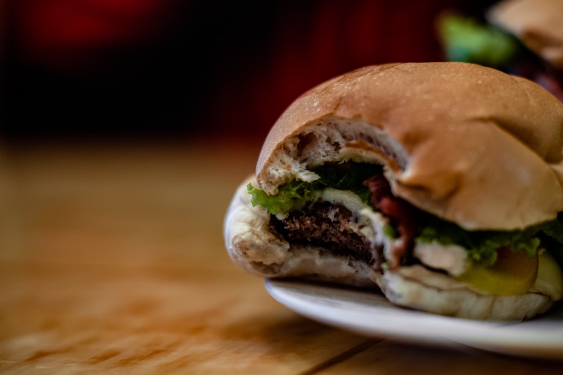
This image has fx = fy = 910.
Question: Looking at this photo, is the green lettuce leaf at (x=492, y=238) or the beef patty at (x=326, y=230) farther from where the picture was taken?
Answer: The beef patty

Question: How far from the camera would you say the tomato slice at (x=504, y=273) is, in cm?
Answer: 30.8 cm

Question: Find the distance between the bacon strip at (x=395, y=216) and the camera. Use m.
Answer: 0.304 m

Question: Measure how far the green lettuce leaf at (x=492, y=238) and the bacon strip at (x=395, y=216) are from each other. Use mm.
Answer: 33 mm

